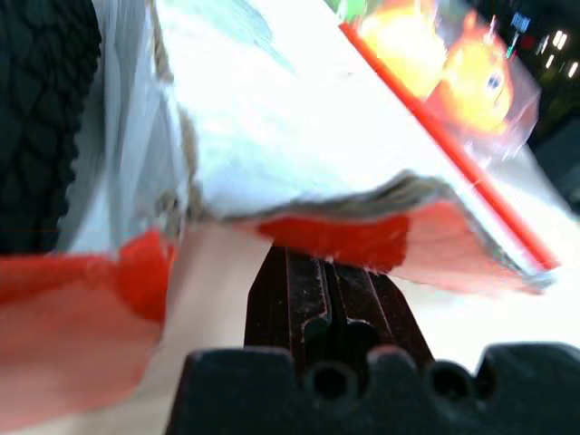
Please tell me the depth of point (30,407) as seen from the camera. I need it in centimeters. 10.2
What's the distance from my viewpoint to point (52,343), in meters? 0.081
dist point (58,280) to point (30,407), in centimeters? 6.8
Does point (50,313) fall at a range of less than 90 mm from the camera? Yes.
